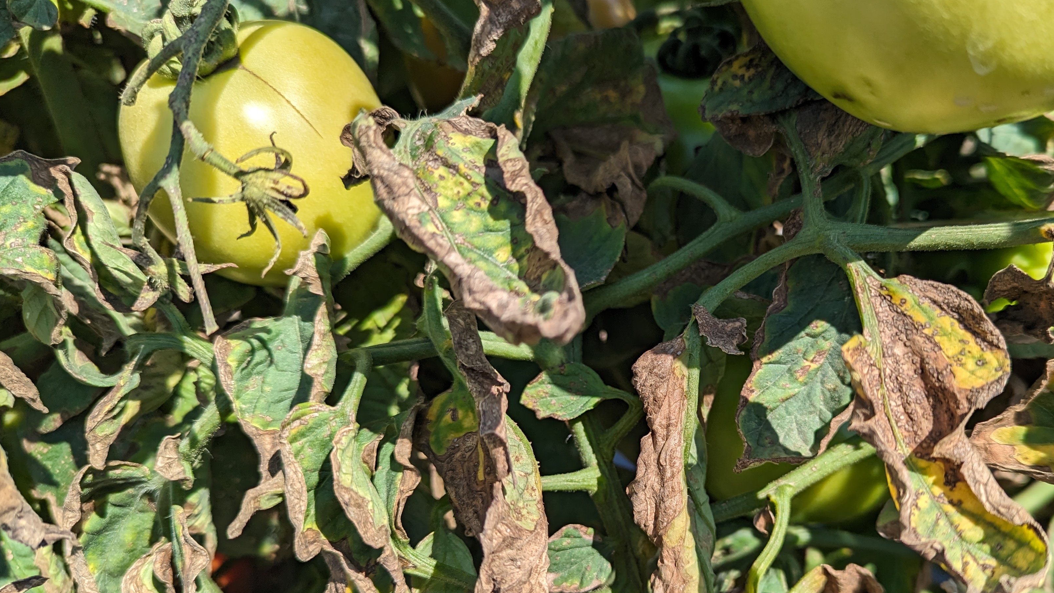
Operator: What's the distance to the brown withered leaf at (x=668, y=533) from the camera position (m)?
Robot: 0.285 meters
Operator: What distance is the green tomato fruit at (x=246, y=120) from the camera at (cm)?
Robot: 30.9 centimeters
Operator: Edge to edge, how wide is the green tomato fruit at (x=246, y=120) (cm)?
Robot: 6.4 centimeters
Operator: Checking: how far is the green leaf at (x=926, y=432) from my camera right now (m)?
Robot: 0.278 meters
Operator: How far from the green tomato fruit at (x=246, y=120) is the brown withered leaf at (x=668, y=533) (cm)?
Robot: 13.8 centimeters
